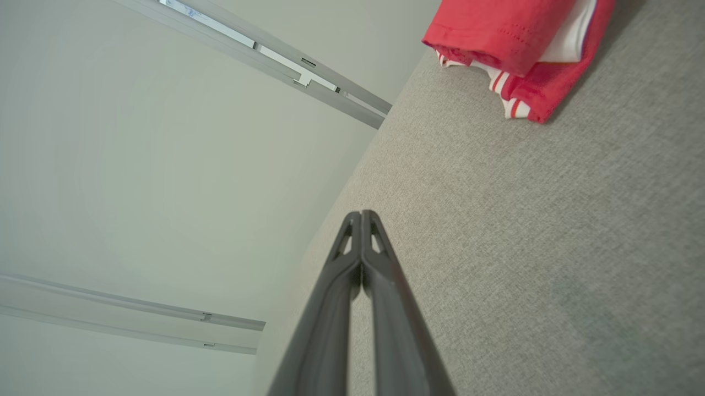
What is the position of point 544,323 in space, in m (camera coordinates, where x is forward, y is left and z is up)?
(0.132, -0.096, -0.064)

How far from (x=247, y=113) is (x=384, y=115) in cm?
36.4

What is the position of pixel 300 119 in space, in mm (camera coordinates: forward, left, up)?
(721, 136, 203)

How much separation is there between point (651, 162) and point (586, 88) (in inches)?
2.29

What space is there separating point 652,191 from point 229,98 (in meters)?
0.742

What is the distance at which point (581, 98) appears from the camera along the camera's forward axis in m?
0.149

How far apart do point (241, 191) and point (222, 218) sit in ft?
0.399

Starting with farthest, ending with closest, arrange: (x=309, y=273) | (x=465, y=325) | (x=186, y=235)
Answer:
(x=186, y=235)
(x=309, y=273)
(x=465, y=325)

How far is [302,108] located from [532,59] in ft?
2.040

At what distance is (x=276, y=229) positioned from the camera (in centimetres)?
91.2

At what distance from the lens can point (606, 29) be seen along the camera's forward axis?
0.147m

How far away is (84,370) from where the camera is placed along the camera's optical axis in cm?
81.5

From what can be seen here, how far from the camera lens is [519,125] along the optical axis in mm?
180

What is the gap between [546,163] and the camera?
0.514 ft

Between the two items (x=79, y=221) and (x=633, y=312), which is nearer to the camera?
(x=633, y=312)

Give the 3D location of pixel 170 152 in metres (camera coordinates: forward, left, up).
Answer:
(0.715, 0.484, 0.117)

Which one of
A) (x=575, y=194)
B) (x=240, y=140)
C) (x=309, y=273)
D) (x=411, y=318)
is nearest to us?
(x=411, y=318)

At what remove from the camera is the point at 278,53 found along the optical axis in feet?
2.072

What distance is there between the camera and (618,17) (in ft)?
0.468

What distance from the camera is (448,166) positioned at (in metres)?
0.229

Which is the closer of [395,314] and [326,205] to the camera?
[395,314]

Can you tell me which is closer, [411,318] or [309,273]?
[411,318]

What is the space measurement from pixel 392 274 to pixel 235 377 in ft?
3.874
